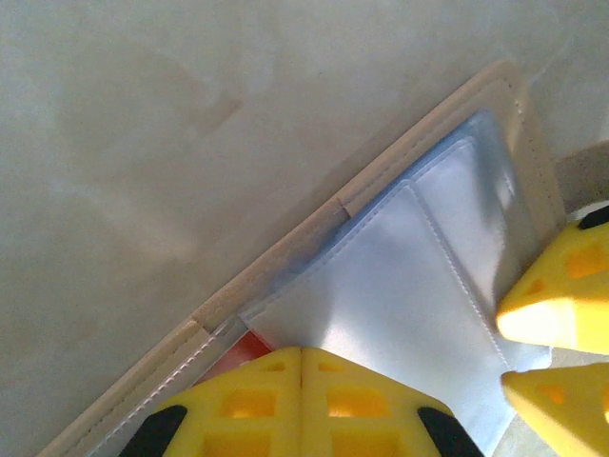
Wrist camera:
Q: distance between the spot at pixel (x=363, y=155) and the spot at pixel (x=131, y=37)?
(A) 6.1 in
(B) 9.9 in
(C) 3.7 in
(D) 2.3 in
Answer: D
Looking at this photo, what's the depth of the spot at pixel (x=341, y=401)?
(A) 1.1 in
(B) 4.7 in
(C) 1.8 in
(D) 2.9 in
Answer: D
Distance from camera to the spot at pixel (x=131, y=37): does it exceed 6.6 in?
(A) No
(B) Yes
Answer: A
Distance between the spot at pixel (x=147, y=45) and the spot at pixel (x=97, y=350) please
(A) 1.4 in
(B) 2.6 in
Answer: B
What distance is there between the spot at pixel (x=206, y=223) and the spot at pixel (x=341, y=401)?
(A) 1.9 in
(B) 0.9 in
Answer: A
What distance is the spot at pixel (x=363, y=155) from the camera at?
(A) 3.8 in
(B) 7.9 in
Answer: A
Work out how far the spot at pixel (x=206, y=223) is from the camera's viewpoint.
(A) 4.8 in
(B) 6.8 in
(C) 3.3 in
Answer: C
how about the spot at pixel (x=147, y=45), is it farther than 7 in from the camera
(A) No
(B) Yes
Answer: A
